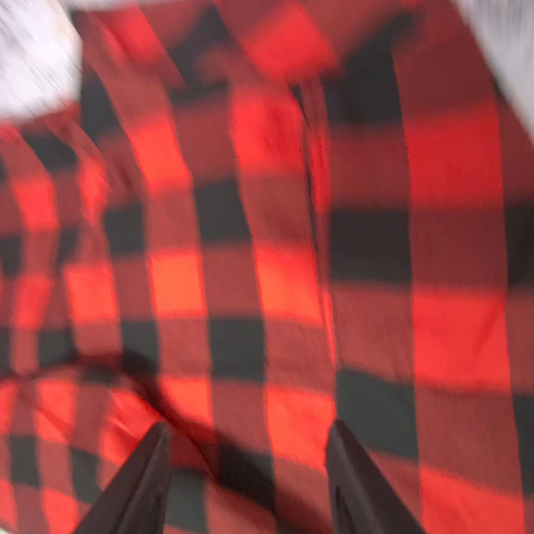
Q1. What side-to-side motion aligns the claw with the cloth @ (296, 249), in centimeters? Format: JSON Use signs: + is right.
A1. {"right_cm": 2.9}

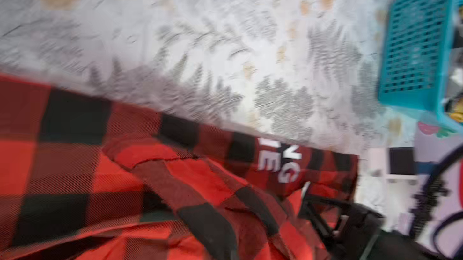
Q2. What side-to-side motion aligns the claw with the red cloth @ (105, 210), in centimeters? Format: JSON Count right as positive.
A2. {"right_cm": -9.7}

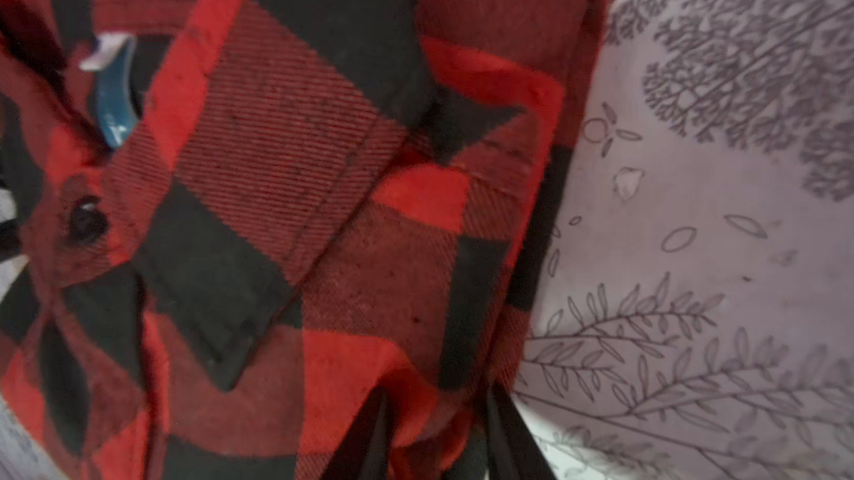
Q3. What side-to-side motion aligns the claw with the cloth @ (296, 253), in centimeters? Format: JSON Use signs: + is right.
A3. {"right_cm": -3.3}

